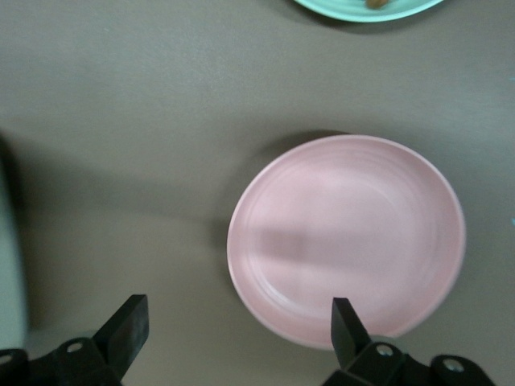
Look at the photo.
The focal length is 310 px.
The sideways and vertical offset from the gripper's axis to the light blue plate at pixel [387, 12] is 10 centimeters to the right and 19 centimeters up.
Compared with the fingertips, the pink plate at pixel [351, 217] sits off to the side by 9 centimeters to the right.
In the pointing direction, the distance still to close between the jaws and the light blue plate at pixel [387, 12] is 7 centimeters.
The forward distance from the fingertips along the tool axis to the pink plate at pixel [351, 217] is 12 centimeters.
